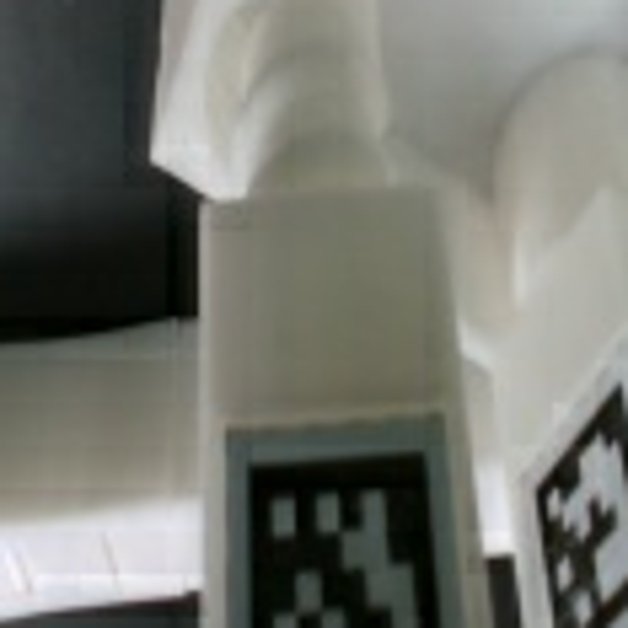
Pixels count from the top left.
Query: How far is point (163, 99) from me, looking through this camera in centimeters?
Result: ~14.2cm.
Query: depth of point (67, 169)
Measure in centimeters.
Result: ~18.4cm.
Query: Does point (308, 147) fall at a range of less than 5cm from the camera?
Result: No.
